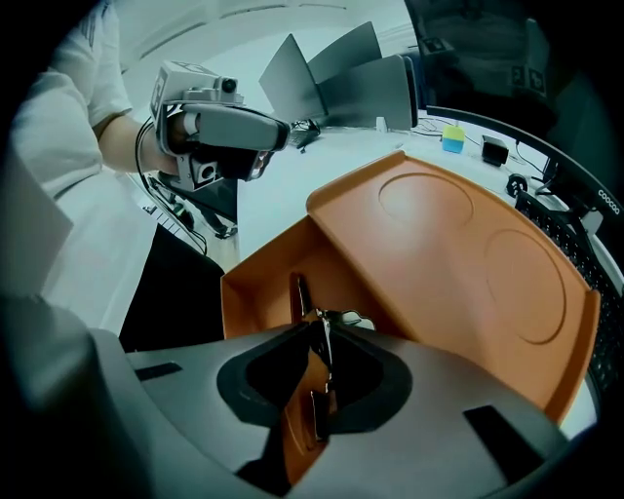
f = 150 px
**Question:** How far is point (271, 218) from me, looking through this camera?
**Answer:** Roughly 286 mm.

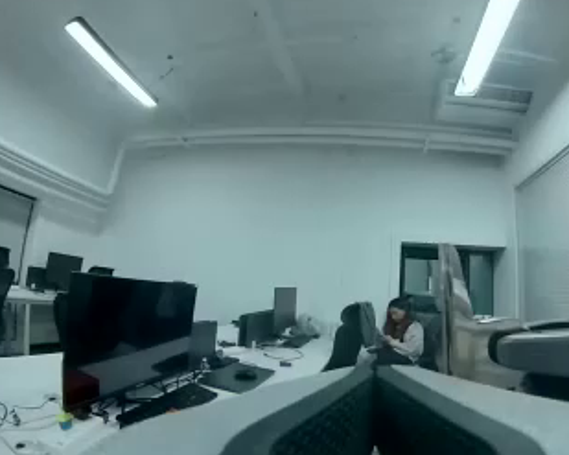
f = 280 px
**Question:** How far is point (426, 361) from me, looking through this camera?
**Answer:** Roughly 2228 mm.

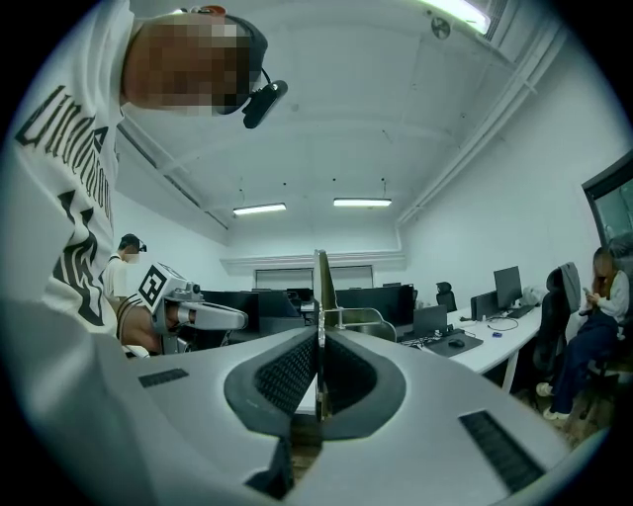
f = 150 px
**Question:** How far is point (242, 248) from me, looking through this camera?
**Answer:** Roughly 4729 mm.

